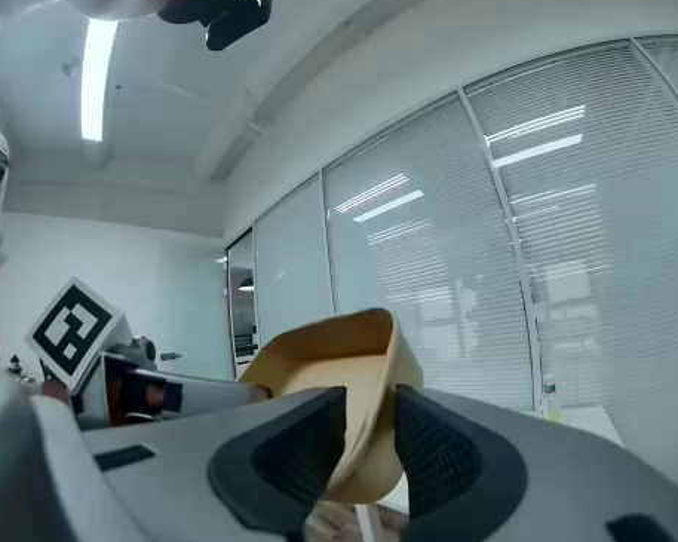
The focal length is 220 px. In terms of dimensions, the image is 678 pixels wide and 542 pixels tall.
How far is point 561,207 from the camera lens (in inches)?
23.89

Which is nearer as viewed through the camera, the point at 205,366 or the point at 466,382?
the point at 466,382

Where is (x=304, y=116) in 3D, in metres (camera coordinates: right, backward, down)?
(-0.346, -1.840, -1.391)

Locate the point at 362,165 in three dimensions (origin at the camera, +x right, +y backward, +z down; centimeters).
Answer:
(13.7, -135.9, -67.4)

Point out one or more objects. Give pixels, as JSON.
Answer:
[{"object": "wall", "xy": [140, 260]}]

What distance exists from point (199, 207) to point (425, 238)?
3125mm

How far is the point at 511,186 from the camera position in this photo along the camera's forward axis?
0.755m

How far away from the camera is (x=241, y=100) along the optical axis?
1.811 m

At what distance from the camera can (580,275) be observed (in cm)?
54.9

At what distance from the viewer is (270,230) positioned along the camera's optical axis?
2069mm

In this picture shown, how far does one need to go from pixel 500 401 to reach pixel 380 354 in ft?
3.278

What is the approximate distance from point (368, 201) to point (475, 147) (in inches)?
25.75

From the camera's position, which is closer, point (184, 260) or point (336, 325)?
point (336, 325)

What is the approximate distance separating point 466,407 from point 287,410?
0.070 m

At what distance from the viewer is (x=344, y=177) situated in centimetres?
145.6

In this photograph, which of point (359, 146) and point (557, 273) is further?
point (359, 146)

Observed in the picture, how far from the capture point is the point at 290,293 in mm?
1772

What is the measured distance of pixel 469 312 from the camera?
86.6cm
